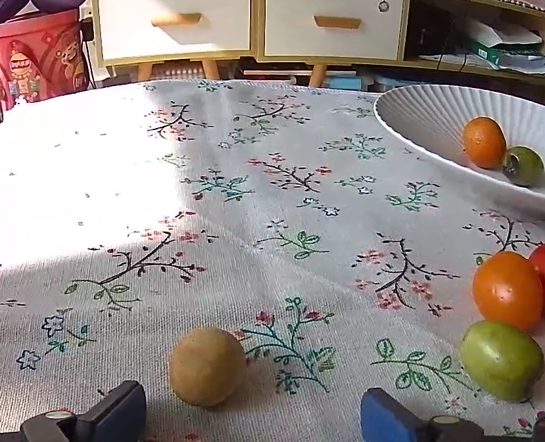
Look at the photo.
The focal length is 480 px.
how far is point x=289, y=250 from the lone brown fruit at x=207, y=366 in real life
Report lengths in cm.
9.7 cm

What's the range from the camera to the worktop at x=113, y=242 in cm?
23.0 cm

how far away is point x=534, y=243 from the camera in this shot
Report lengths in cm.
25.8 cm

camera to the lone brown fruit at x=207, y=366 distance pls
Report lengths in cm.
14.9 cm

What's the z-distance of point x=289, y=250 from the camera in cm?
23.6 cm

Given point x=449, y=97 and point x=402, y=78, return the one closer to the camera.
point x=449, y=97

